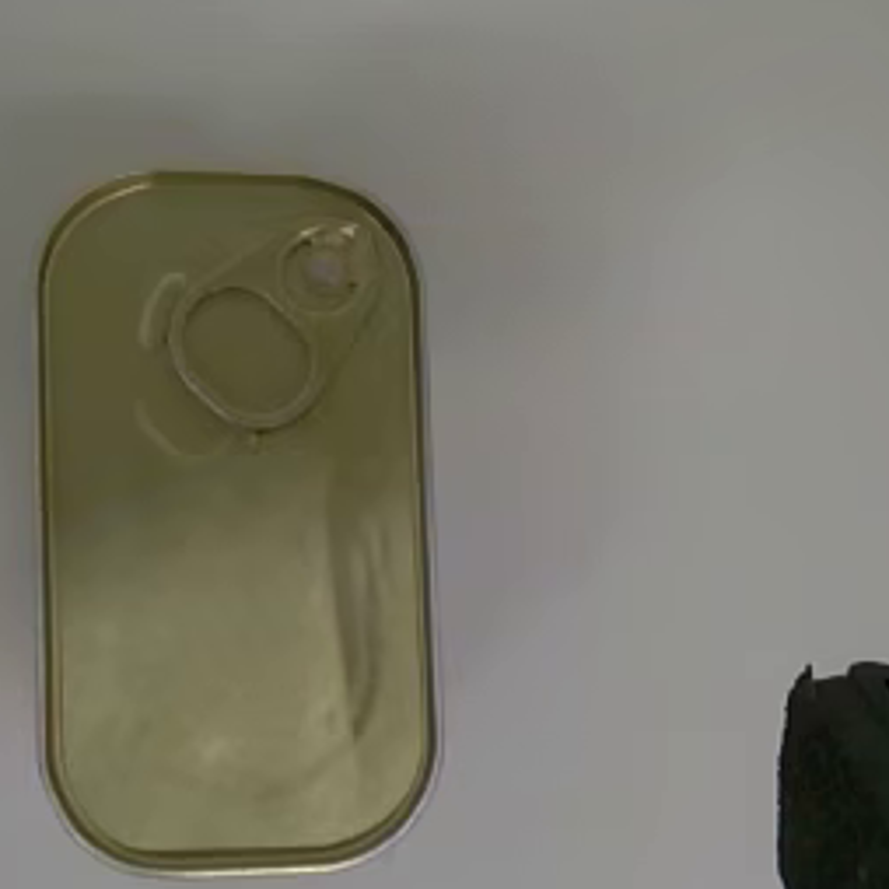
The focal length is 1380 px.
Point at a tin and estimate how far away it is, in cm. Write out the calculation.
Pixel: (236, 589)
Edge pixels: (231, 172), (241, 868)
Apparent size = √((241 - 231)² + (868 - 172)²) = 696 px
True size ≈ 10.0 cm
Distance = focal length × true size / apparent size = 1380 × 10.0 / 696 = 19.8 cm
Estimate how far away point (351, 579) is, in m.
0.20
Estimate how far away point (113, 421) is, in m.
0.20
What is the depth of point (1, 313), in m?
0.24
